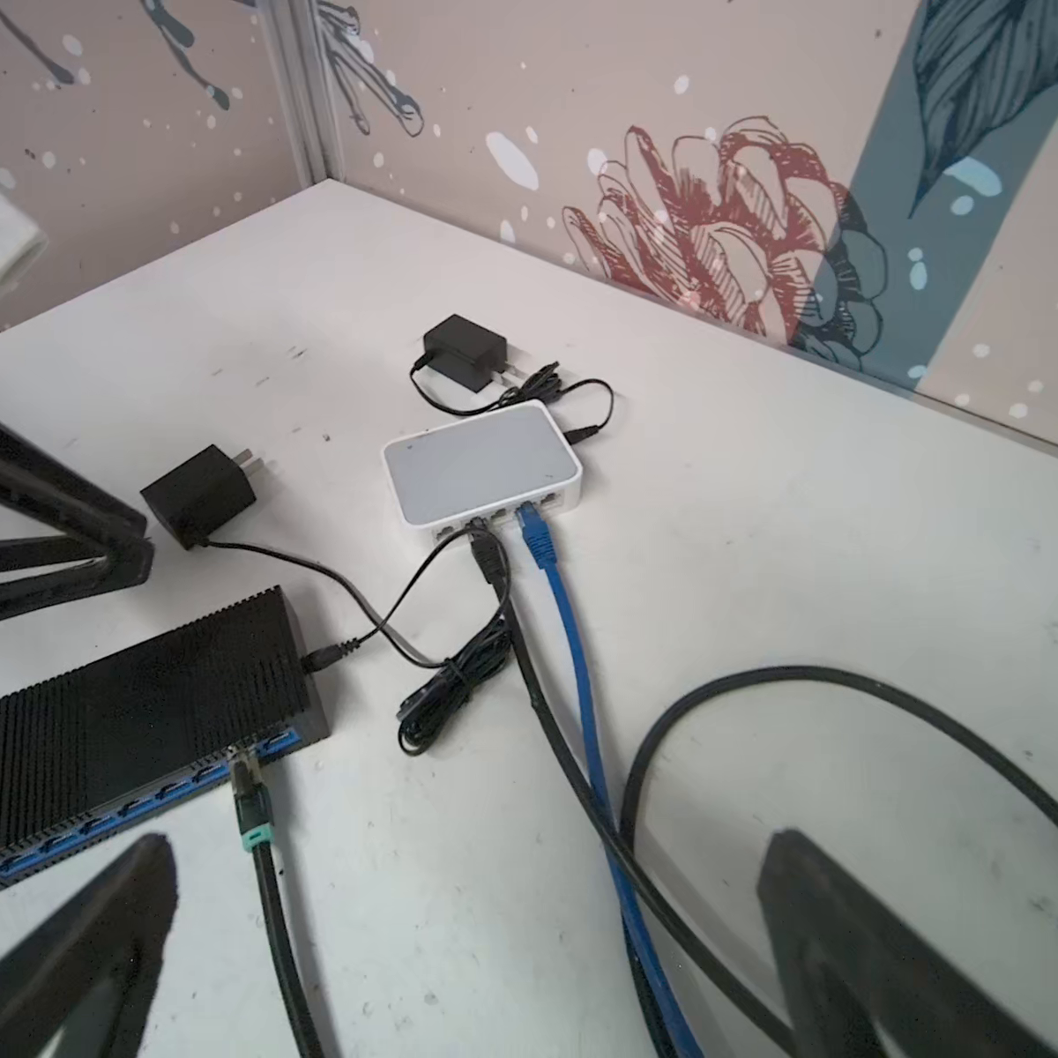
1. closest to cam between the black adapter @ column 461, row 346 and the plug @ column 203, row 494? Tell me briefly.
Closer: the plug
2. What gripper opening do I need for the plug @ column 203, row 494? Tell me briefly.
Around 0.040 m across.
